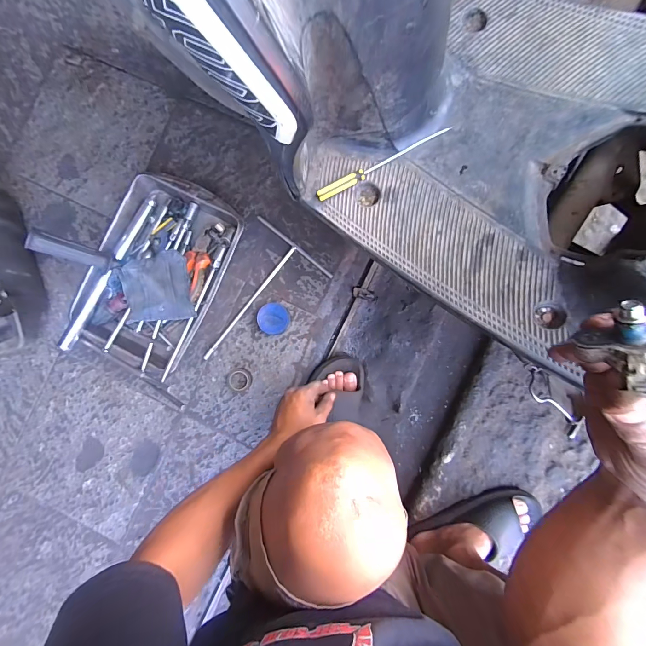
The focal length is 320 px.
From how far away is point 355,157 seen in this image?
42.3 centimetres

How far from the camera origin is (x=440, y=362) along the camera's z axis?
2.259 feet

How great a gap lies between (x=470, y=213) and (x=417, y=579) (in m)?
0.498

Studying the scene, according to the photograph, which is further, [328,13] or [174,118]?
[174,118]

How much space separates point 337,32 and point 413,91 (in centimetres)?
12.2

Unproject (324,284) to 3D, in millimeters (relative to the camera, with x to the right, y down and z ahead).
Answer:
(3, -79, 646)

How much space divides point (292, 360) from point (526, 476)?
0.532m

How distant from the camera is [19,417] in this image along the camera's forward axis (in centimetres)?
66.6

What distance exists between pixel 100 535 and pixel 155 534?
0.439 m

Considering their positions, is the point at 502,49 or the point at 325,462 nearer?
the point at 325,462

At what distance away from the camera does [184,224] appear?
636 millimetres

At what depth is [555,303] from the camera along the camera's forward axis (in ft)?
1.188

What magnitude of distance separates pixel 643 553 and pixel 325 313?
0.514 meters

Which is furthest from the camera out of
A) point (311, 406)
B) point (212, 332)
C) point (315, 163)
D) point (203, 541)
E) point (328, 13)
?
point (212, 332)

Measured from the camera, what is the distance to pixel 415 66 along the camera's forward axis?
313 mm

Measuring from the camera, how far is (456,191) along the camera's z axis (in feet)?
1.325

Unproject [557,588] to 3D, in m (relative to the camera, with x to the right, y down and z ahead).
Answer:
(0.204, 0.231, 0.276)

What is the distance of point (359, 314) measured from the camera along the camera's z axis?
2.202 feet

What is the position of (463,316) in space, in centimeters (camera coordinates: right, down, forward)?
(17.4, -0.8, 39.3)

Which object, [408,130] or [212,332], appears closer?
[408,130]

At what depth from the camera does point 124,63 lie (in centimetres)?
67.4

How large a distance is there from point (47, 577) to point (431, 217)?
990 mm

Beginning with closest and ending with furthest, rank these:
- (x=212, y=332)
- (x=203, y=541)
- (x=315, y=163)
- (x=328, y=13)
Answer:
(x=328, y=13)
(x=203, y=541)
(x=315, y=163)
(x=212, y=332)
